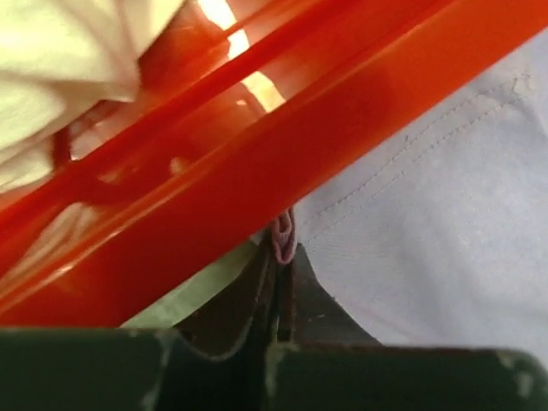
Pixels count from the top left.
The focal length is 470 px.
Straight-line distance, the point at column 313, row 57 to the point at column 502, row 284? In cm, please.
11.7 centimeters
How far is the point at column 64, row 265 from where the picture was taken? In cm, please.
6.7 centimeters
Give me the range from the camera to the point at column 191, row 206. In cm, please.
6.8 centimeters
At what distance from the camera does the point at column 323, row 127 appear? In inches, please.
2.7 inches
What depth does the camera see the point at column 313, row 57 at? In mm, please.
137 millimeters
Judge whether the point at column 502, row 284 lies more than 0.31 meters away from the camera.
No
